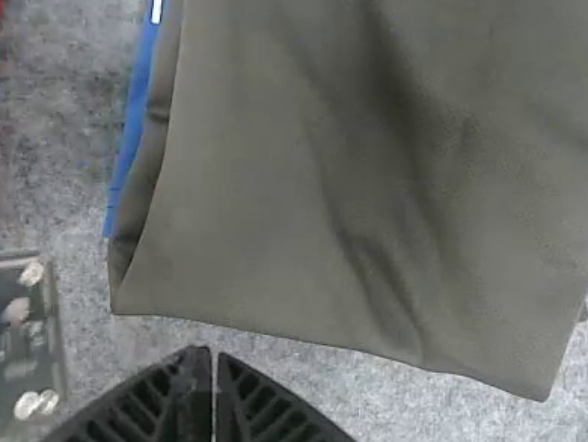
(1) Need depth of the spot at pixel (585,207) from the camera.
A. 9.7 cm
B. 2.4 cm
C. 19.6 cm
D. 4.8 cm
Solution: C. 19.6 cm
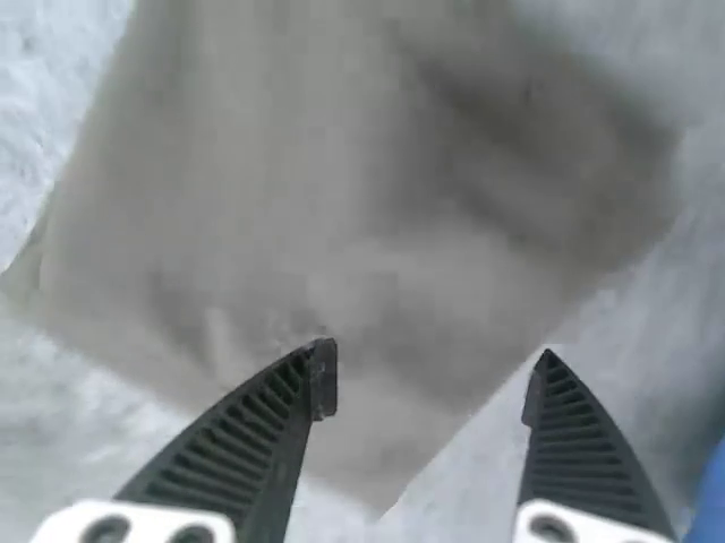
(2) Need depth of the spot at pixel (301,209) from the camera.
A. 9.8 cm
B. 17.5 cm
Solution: B. 17.5 cm
